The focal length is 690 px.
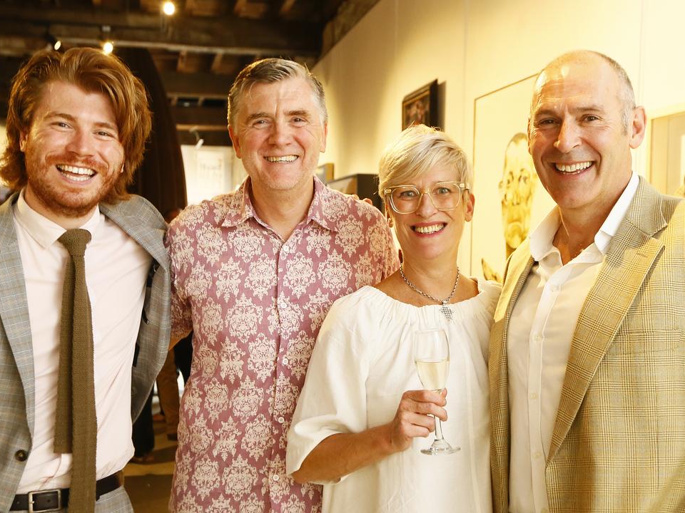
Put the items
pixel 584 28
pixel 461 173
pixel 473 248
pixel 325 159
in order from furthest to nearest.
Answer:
1. pixel 325 159
2. pixel 473 248
3. pixel 584 28
4. pixel 461 173

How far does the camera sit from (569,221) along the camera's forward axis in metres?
1.67

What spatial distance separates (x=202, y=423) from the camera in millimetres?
2034

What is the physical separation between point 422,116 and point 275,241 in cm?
287

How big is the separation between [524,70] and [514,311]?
6.60 ft

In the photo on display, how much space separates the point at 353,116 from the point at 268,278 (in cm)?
481

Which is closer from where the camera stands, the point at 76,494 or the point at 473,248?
the point at 76,494

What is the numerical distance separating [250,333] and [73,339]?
507 millimetres

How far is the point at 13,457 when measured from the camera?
5.32 ft

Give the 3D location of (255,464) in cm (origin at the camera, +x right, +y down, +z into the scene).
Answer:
(-25, 59, 199)

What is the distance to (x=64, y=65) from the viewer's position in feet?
6.04

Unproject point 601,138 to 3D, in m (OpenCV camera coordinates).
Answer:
(0.59, -0.27, 1.56)

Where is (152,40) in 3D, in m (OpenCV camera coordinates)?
(-2.10, -2.39, 7.74)

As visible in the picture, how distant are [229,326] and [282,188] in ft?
1.41

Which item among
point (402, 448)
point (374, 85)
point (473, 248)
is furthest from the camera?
point (374, 85)

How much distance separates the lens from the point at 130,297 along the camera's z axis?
192 cm

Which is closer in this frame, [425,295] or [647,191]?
[647,191]

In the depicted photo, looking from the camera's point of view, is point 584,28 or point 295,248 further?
point 584,28

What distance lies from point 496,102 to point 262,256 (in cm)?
206

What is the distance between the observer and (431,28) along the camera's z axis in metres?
4.65

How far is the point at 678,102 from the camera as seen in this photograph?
2316 mm

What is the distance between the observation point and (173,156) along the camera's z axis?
4.72 metres

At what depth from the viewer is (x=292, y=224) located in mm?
2129
